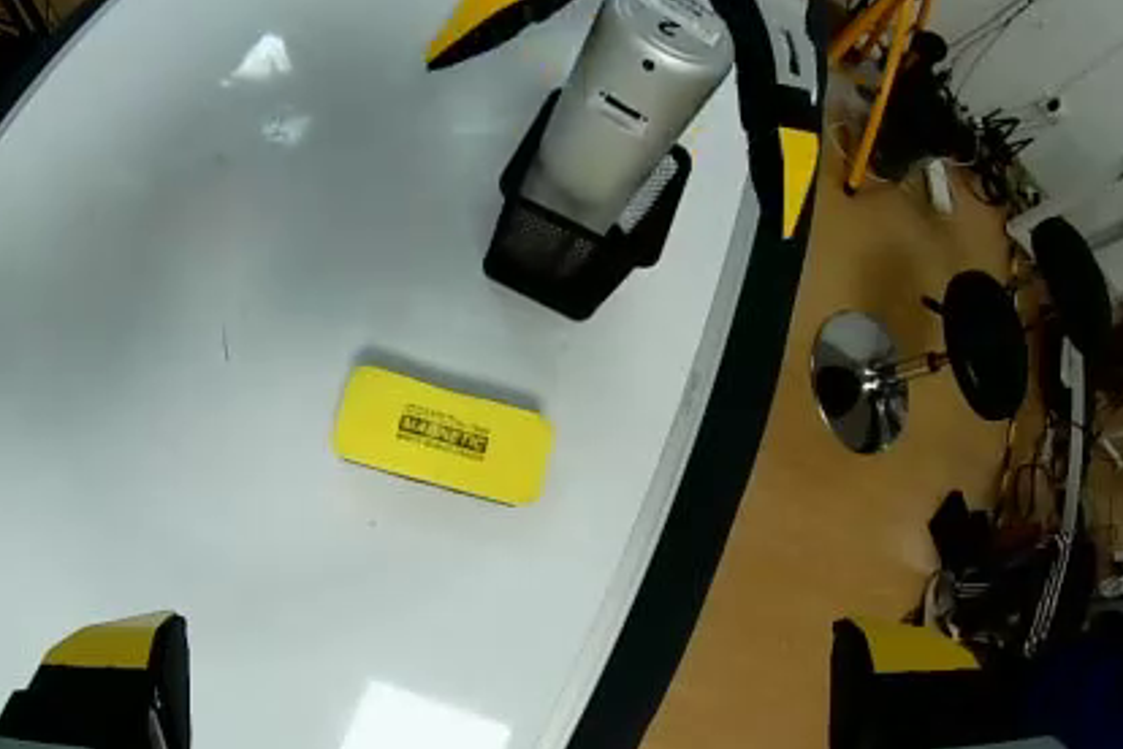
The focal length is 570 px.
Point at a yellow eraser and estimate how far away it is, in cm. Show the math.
Pixel: (408, 427)
Edge pixels: (340, 407), (546, 465)
Size in pixels = √((546 − 340)² + (465 − 407)²) = 214 px
Real size ≈ 10.9 cm
Depth = focal length × real size / size in pixels = 570 × 10.9 / 214 = 29.0 cm
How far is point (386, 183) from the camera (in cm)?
34.0
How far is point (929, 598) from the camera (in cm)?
119.4
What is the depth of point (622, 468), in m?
0.327
